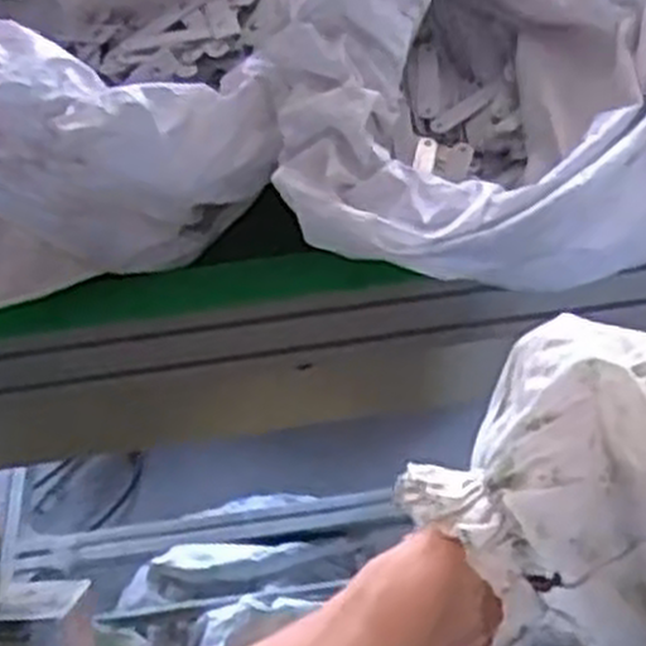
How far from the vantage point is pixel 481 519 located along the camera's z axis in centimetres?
31.7

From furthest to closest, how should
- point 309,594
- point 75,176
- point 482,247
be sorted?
point 309,594 > point 75,176 > point 482,247

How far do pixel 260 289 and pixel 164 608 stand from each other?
0.722 meters

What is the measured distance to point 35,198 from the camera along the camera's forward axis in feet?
2.210

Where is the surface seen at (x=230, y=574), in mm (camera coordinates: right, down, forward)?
(-119, 322, 1351)

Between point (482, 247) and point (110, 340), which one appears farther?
point (110, 340)

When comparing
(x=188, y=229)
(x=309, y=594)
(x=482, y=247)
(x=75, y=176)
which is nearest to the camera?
(x=482, y=247)

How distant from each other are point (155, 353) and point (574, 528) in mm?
498

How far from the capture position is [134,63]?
2.567ft

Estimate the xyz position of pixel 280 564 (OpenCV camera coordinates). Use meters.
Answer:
(-0.054, 0.311, 1.355)

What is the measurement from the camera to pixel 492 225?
0.590 metres

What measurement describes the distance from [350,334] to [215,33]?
0.857 feet

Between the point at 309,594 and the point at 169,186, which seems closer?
the point at 169,186

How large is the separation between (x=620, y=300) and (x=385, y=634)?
52.0 cm

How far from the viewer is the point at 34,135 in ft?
2.112

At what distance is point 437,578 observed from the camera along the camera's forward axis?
306 millimetres

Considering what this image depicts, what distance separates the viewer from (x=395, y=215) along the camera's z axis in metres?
0.623

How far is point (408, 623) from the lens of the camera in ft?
0.983

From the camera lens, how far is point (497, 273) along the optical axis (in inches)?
24.48

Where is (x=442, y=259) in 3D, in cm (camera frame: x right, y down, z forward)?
(7.1, -3.8, 59.8)

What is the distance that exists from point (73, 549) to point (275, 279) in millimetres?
790

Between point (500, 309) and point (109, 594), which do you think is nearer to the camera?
point (500, 309)

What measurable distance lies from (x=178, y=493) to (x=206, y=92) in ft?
3.290
